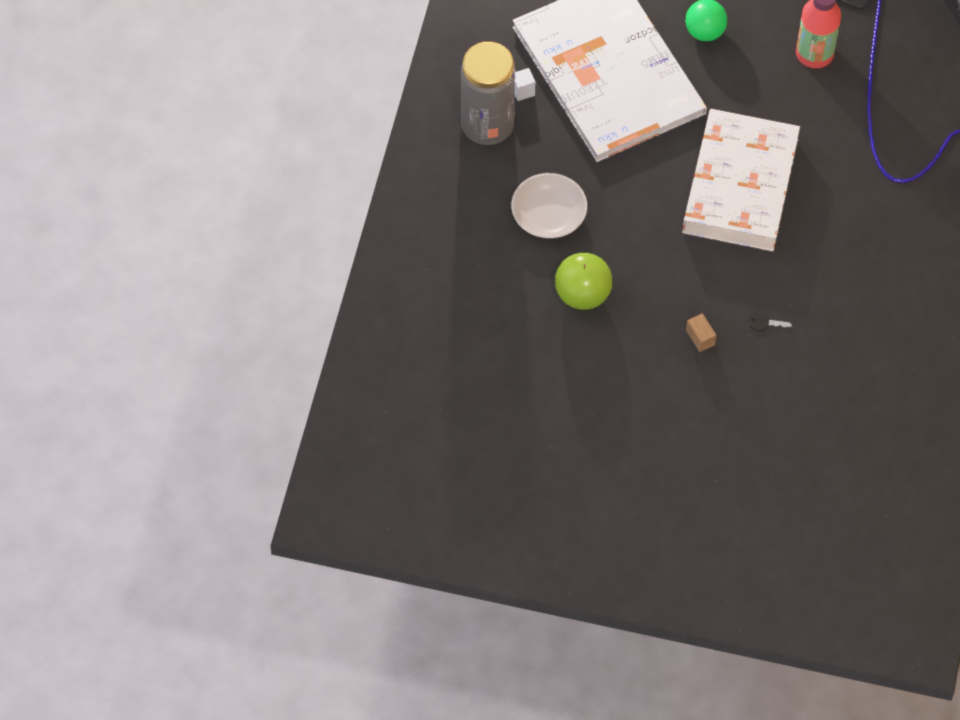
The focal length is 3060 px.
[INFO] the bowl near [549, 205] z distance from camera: 4.1 meters
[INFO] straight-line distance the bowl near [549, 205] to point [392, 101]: 1.0 meters
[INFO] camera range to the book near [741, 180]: 4.1 meters
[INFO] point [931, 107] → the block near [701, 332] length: 0.5 meters
